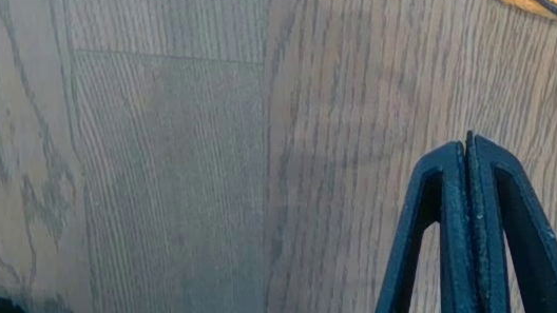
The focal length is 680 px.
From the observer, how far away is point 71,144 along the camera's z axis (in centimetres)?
50.5

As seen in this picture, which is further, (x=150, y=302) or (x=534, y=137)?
(x=150, y=302)

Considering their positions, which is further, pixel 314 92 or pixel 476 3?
pixel 314 92

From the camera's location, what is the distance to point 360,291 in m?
0.490

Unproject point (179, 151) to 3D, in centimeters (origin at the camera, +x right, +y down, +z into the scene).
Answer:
(-6.6, -0.3, 48.8)

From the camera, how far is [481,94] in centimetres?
42.8

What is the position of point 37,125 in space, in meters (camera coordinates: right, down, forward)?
(-0.163, -0.020, 0.506)

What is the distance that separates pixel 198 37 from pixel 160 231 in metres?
0.144

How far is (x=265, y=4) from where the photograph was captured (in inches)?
17.46

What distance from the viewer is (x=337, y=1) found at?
17.02 inches

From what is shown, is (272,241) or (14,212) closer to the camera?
(272,241)

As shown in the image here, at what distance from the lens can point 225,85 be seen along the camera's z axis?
46.6 cm

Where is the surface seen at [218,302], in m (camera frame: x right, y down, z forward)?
(-0.043, 0.110, 0.518)

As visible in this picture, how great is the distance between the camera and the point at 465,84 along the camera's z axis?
429 millimetres

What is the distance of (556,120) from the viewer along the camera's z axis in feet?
1.385

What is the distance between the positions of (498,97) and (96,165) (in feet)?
0.924

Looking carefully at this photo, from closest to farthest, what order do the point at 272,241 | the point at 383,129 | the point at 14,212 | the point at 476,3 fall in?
the point at 476,3 → the point at 383,129 → the point at 272,241 → the point at 14,212

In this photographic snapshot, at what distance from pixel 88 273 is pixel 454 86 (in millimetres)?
304

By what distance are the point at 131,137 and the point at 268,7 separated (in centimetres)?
13.3

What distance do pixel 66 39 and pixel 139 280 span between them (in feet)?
0.586

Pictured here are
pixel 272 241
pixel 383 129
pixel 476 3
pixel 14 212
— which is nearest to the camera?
pixel 476 3

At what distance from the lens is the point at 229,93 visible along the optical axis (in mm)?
467

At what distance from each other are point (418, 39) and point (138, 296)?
0.283m
